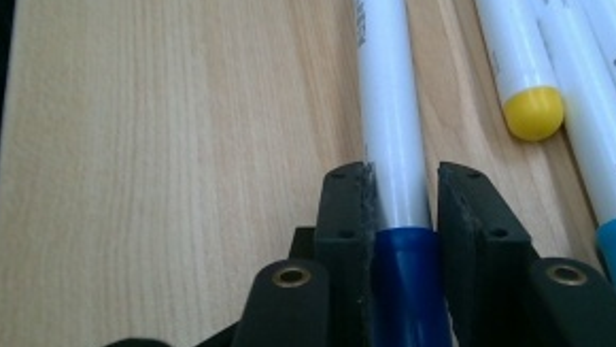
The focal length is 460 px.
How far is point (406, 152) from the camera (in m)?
0.10
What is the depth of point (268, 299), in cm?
6.2
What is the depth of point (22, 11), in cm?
14.4
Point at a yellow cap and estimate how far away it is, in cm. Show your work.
Position in the image: (532, 109)
Endpoints: (504, 113), (563, 113)
Apparent span = 563 - 504 = 59 px
Actual span ~ 1.5 cm
Distance from the camera = focal length * actual span / apparent span = 460 * 1.5 / 59 = 11.7 cm
